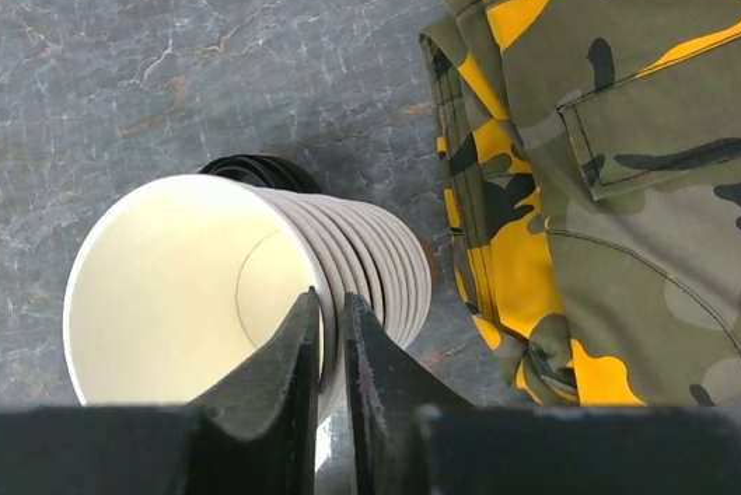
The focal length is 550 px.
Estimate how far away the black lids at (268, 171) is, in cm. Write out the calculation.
True size ≈ 7.2 cm
Edges: (207, 163), (314, 178)
Size in the image = sqrt((314 - 207)^2 + (178 - 163)^2) = 108 px
Depth = focal length * true size / size in the image = 550 * 7.2 / 108 = 36.7 cm
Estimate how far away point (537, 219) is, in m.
0.338
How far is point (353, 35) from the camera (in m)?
0.383
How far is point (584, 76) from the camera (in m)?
0.295
